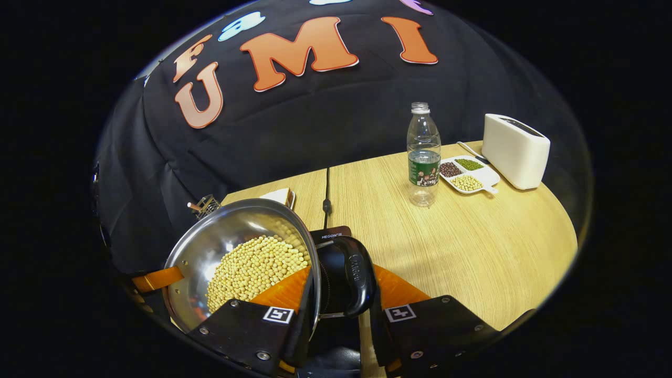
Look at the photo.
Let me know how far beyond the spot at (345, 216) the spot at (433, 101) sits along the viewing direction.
approx. 8.4 centimetres

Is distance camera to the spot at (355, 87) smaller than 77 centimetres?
yes

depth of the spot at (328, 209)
approx. 37.6 centimetres

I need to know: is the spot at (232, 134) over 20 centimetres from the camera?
yes

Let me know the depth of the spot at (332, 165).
approx. 62.0 centimetres

